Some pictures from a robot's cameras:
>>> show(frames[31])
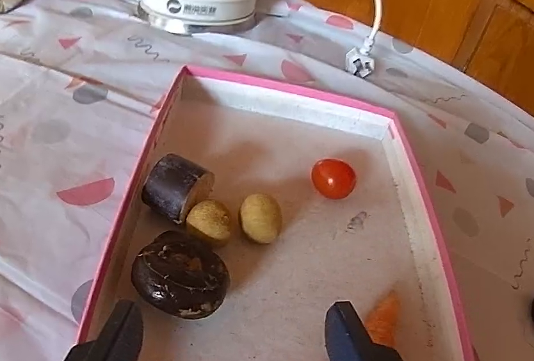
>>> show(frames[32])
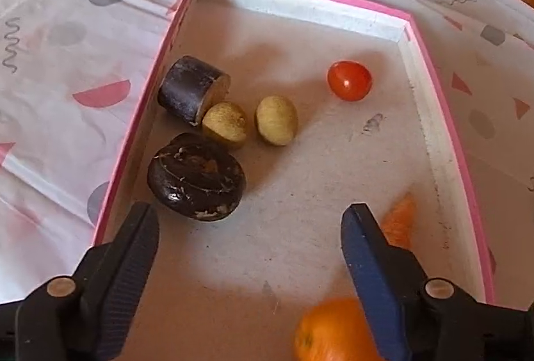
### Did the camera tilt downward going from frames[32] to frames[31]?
no

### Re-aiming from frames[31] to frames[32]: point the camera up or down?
down

